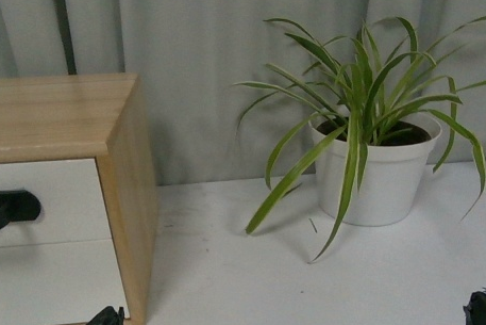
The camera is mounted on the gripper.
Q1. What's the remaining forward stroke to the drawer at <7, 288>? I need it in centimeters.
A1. 24.4 centimeters

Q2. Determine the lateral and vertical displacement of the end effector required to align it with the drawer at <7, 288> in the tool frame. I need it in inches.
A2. Left by 9.4 inches; down by 7.9 inches

